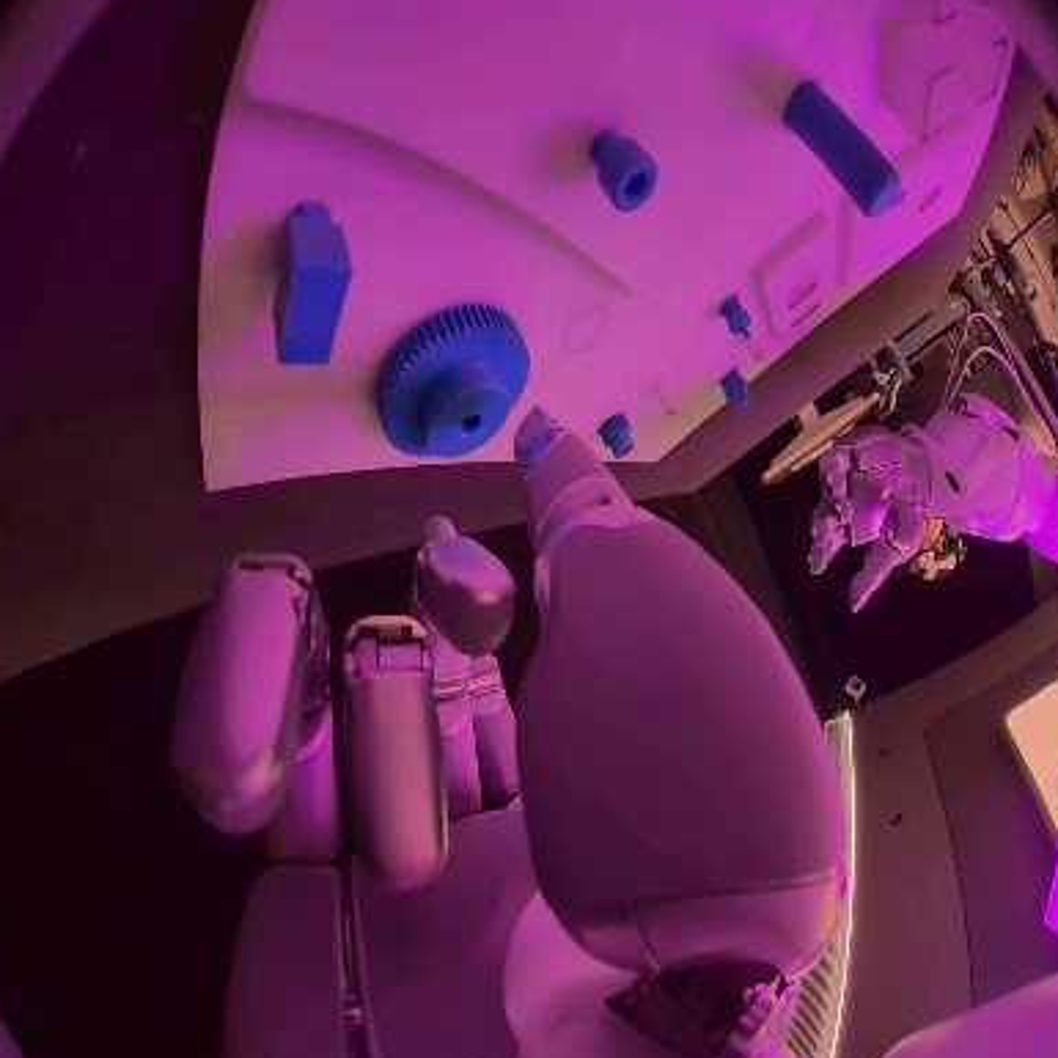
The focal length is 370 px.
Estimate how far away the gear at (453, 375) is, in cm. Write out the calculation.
True size ~ 5.6 cm
Opposite edges: (406, 451), (495, 309)
Apparent size = sqrt((495 - 406)**2 + (451 - 309)**2) = 168 px
Depth = focal length * true size / apparent size = 370 * 5.6 / 168 = 12.3 cm
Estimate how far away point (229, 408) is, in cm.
8.8
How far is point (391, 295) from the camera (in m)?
0.09
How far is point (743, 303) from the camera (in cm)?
18.2
